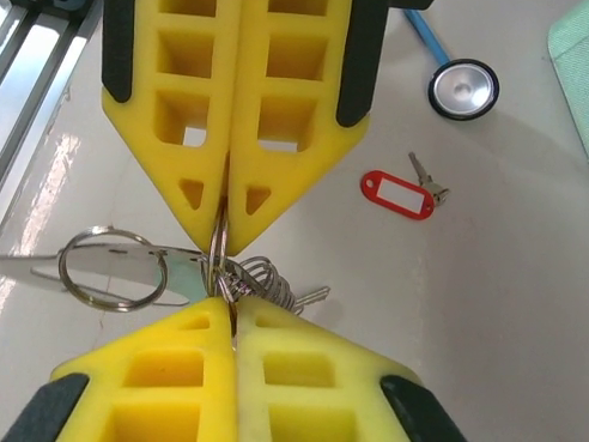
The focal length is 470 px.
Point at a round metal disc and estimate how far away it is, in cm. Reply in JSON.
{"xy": [465, 85], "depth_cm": 33.4}
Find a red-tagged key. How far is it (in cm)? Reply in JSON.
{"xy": [399, 195], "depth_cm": 30.4}
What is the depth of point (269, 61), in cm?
9.4
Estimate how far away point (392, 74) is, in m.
0.35
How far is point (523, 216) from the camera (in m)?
0.32
